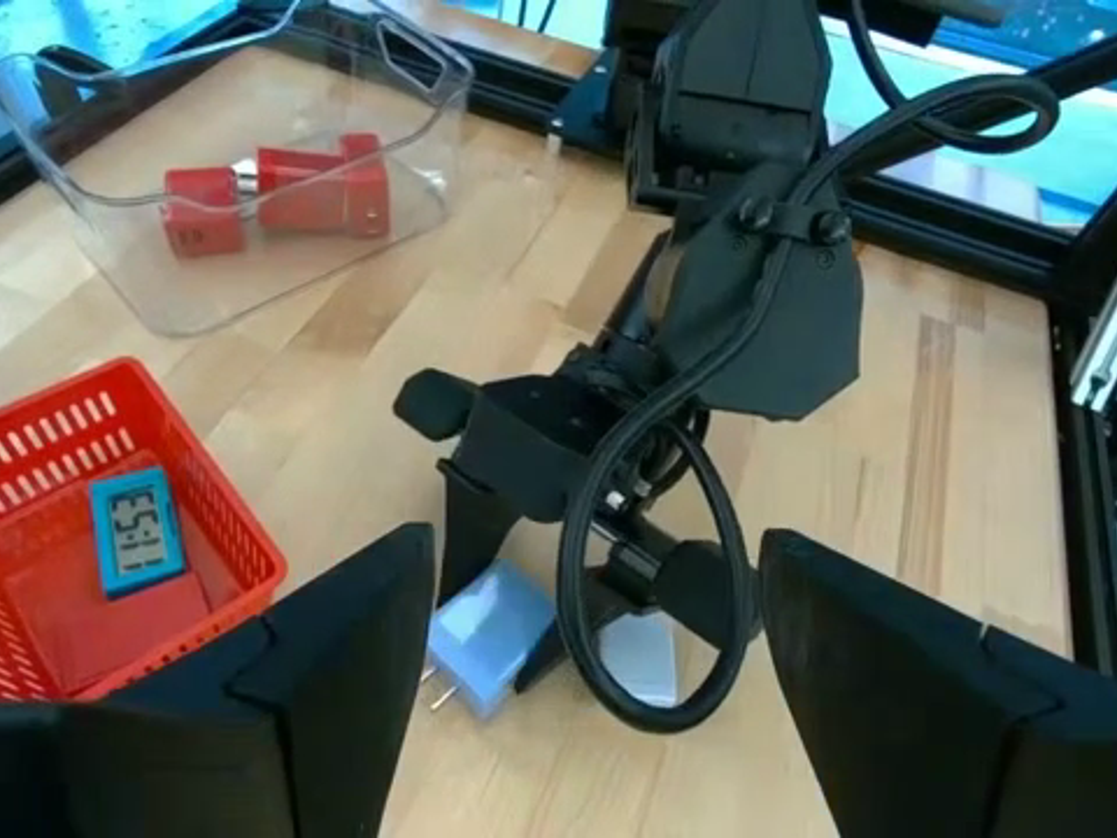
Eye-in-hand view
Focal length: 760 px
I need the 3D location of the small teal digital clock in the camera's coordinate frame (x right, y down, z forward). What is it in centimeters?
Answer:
(-18.4, 5.0, 35.6)
